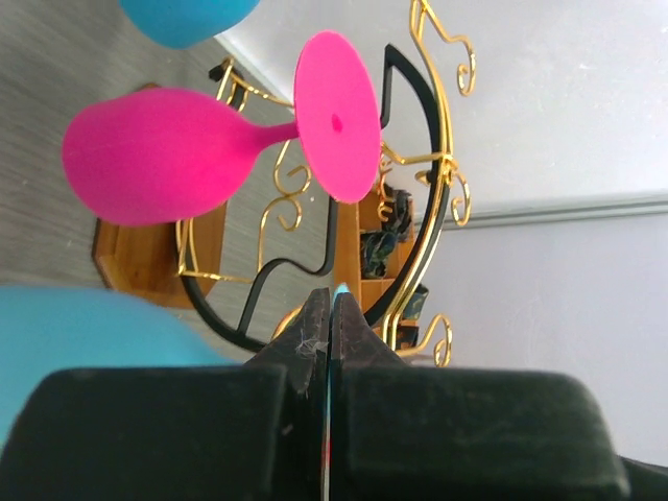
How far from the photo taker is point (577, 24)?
450 millimetres

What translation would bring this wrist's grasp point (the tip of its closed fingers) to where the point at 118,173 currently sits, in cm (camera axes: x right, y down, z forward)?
(-11.3, -5.9, 6.7)

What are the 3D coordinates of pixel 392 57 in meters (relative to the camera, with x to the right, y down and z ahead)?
(0.042, -0.140, 0.292)

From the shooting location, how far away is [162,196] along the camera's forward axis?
222 mm

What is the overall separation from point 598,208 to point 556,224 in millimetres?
83

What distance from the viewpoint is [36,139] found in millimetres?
318

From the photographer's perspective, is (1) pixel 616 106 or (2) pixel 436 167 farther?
(1) pixel 616 106

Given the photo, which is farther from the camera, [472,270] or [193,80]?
[472,270]

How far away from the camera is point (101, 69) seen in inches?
14.40

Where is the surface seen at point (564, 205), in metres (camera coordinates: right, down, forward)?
(0.482, -0.099, 0.852)

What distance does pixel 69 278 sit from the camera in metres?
0.333

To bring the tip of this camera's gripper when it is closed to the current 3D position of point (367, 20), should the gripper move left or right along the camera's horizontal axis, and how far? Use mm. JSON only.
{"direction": "right", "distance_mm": 42}

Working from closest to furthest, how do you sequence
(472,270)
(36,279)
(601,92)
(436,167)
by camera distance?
(436,167), (36,279), (601,92), (472,270)

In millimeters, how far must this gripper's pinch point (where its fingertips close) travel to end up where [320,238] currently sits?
514

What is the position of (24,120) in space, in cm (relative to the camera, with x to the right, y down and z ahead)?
(-23.9, -10.2, 31.2)

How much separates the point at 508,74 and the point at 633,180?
393 millimetres

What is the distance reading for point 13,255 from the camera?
0.300 meters

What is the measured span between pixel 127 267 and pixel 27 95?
155 millimetres

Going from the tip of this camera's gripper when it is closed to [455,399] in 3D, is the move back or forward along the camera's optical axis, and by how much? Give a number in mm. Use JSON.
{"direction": "back", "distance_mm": 116}

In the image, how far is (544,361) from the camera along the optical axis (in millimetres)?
813

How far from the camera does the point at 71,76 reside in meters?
0.343

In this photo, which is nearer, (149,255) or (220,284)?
(149,255)

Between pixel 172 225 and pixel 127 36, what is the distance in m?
0.187

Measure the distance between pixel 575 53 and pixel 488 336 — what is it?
22.73 inches

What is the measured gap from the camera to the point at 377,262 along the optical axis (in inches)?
26.98

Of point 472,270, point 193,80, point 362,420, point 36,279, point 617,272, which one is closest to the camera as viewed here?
point 362,420

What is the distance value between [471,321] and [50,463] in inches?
37.24
